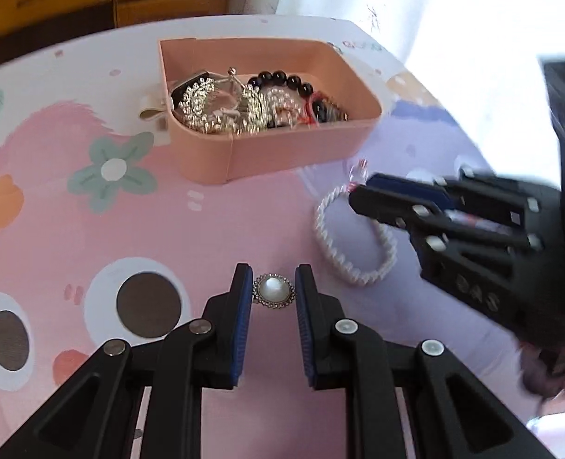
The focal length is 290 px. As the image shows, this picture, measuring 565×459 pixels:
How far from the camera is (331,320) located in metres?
0.086

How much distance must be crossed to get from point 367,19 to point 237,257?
0.535 m

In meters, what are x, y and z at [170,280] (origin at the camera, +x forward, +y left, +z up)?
(0.191, 0.079, -0.038)

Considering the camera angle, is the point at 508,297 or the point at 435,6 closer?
the point at 508,297

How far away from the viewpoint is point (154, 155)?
0.229 metres

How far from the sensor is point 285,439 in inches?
6.42

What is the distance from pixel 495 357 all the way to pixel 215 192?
34.5 cm

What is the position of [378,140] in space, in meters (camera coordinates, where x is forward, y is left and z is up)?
(0.316, -0.116, 0.104)

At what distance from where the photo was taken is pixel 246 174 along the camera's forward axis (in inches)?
8.86

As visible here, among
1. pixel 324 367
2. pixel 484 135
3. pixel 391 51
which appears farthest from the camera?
pixel 391 51

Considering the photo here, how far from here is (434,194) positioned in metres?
0.161

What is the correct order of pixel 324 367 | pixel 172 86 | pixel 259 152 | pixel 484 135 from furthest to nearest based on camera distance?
pixel 484 135, pixel 172 86, pixel 259 152, pixel 324 367

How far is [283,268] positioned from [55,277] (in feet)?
0.585

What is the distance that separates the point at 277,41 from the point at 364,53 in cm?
23.8

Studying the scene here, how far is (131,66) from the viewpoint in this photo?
26.8cm

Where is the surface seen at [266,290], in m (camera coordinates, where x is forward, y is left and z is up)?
(0.138, 0.008, -0.030)

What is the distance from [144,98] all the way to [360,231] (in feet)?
0.838

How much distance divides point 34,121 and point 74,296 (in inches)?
7.94

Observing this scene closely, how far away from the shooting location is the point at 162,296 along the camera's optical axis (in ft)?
0.607

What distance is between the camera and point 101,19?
563 mm

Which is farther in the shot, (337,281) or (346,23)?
(346,23)

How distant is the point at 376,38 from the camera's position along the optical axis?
0.451m
